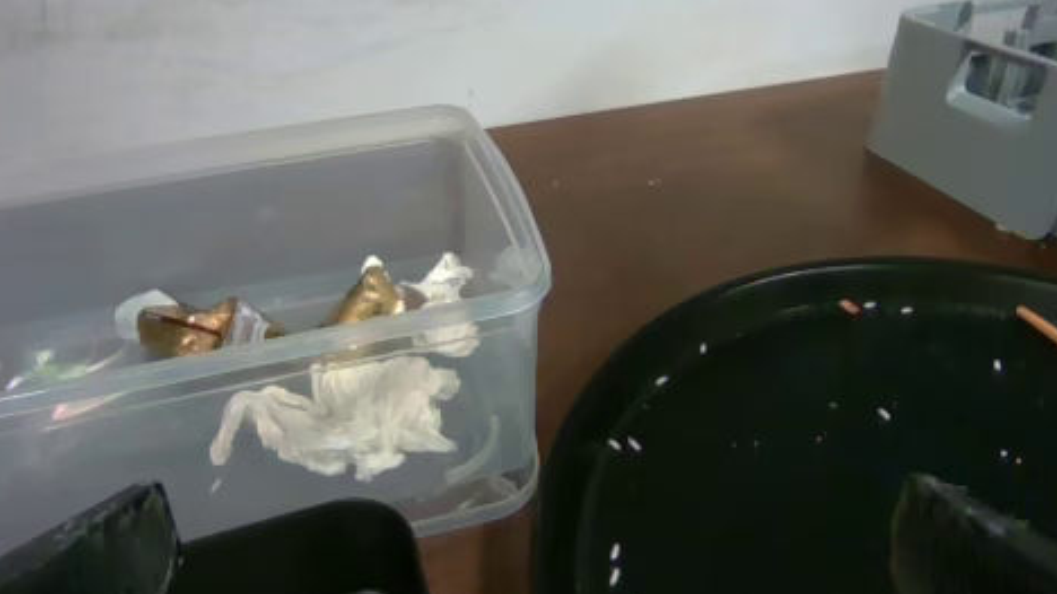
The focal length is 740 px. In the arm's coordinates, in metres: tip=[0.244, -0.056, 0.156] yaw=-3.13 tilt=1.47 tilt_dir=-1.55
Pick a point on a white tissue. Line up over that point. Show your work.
White tissue: at (369, 416)
Going straight down, the gripper lands: below the picture
Offset right in the picture ≈ -0.067 m
Offset up in the picture ≈ 0.136 m
Picture right, in the arm's axes = (cos(yaw), sin(yaw)) = (cos(-3.13), sin(-3.13)) = (-1.000, -0.012)
Picture up, in the arm's axes = (-sin(yaw), cos(yaw)) = (0.012, -1.000)
Move = offset right × picture right + offset up × picture up = -0.067 × (-1.000, -0.012) + 0.136 × (0.012, -1.000) = (0.069, -0.135) m
Target = tip + move = (0.244, -0.056) + (0.069, -0.135) = (0.313, -0.191) m
Distance to move = √(0.069² + (-0.135)²) = 0.152 m
Already lined up (within 0.02 m)? 0.152 ≥ 0.02, so no
